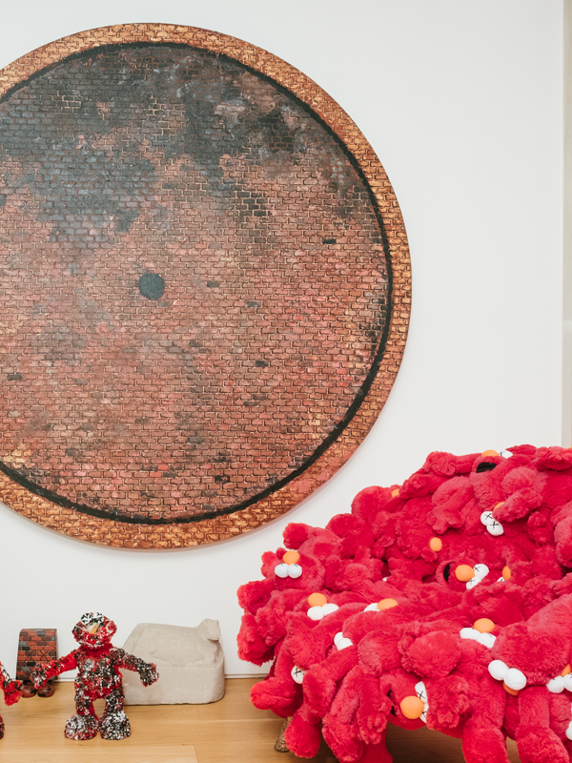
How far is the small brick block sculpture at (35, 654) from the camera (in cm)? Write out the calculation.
Opposite edges: (39, 628), (33, 696)
True span ≈ 19.9 cm
Span in the image = √((39 − 33)² + (696 − 628)²) = 68 px
Focal length ≈ 670 px
Depth = focal length × true span / span in the image = 670 × 19.9 / 68 = 196.1 cm
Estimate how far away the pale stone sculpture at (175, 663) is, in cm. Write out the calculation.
Opposite edges: (121, 671), (224, 670)
True span ≈ 29.2 cm
Span in the image = √((224 − 121)² + (671 − 670)²) = 103 px
Depth = focal length × true span / span in the image = 670 × 29.2 / 103 = 189.9 cm
